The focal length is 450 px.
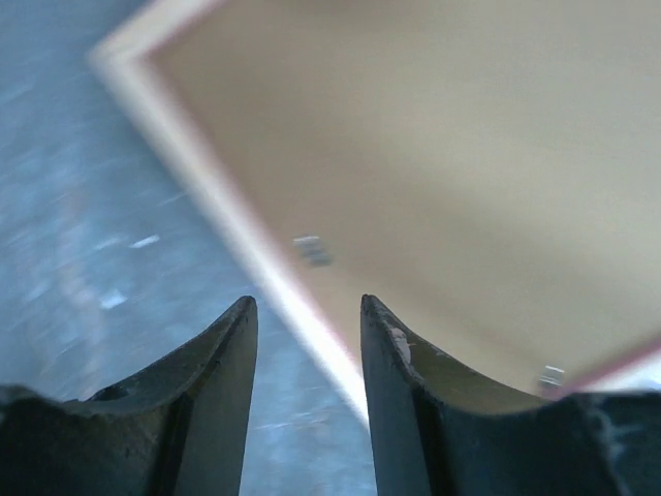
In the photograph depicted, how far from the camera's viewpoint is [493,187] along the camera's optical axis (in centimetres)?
26.0

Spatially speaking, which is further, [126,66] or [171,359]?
[126,66]

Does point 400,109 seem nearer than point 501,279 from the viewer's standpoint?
Yes

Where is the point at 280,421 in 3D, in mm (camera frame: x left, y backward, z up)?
(36, -312, -122)

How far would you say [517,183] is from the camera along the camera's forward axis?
259mm

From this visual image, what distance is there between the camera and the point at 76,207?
0.26 meters

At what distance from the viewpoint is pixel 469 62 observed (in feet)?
0.78

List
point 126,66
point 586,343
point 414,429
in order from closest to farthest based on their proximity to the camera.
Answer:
point 414,429 → point 126,66 → point 586,343

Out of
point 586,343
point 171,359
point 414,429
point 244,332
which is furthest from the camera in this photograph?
point 586,343

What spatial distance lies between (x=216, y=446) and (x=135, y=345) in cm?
23.9

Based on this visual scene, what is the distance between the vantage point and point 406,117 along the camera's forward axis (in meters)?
0.25

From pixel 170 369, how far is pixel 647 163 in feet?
0.92

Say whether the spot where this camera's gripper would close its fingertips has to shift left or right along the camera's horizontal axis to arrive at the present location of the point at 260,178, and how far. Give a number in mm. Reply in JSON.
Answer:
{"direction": "left", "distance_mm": 33}

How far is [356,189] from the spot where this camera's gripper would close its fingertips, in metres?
0.13

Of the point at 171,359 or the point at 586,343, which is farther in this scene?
the point at 586,343

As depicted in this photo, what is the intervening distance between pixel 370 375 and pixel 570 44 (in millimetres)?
218

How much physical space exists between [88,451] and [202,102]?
232 mm

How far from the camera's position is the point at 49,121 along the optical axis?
24.5cm

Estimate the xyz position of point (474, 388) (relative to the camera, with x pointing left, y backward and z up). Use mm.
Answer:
(-24, -75, -23)

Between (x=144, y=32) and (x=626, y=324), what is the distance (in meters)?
0.34

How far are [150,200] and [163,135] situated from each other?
0.04 m

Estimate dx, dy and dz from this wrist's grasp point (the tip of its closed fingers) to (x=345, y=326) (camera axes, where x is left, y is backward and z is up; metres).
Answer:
(-0.017, -0.141, -0.031)

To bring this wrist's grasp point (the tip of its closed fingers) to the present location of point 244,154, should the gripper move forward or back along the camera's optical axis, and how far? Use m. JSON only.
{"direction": "forward", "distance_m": 0.105}

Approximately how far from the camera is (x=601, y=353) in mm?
300

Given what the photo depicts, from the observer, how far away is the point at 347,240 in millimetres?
272

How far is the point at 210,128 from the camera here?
24.9 cm

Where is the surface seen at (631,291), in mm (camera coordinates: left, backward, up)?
(-187, -283, -27)
